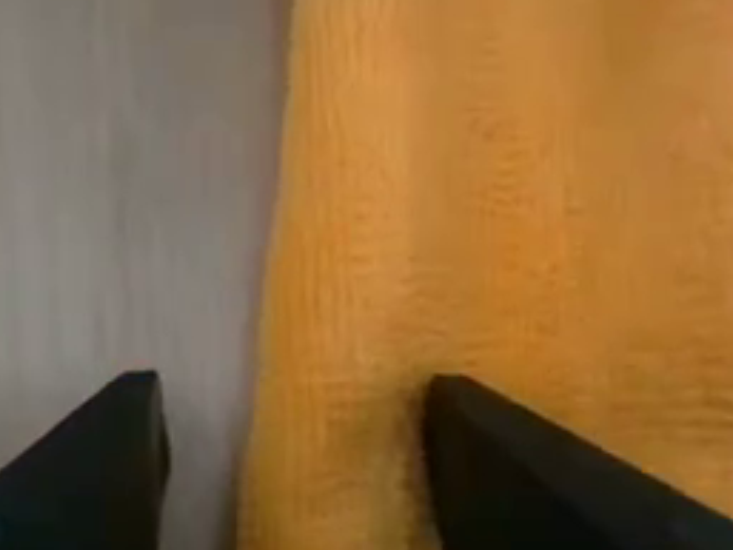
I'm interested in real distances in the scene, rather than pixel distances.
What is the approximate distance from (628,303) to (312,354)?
4.1cm

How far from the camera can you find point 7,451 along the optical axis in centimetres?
9.6

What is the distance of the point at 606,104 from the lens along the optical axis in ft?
0.43

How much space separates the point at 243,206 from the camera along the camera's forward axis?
0.11 metres

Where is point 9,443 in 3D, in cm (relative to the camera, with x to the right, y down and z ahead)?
(-3.9, 1.8, 9.6)

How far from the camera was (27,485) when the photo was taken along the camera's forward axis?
75 millimetres

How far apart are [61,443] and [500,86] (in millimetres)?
76

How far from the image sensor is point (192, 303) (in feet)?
0.35

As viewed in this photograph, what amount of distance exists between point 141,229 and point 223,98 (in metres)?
0.02

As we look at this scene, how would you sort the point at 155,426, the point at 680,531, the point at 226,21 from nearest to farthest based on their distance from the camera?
the point at 680,531, the point at 155,426, the point at 226,21

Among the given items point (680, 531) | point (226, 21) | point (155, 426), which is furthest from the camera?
point (226, 21)

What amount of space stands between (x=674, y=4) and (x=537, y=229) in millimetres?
37

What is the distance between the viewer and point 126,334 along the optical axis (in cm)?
10.4

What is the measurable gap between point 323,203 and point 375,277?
0.01m

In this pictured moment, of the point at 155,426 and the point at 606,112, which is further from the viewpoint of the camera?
the point at 606,112

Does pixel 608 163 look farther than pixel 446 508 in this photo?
Yes

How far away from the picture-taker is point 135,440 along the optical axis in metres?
0.09

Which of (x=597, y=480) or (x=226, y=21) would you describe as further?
(x=226, y=21)

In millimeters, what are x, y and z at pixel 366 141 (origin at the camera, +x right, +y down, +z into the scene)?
(-1, -17, 118)

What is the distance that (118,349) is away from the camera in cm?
10.3

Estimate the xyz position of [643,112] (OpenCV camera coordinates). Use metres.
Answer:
(0.035, -0.021, 0.131)

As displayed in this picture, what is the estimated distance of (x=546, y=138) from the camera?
0.13 meters

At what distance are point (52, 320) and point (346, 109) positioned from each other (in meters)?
0.04
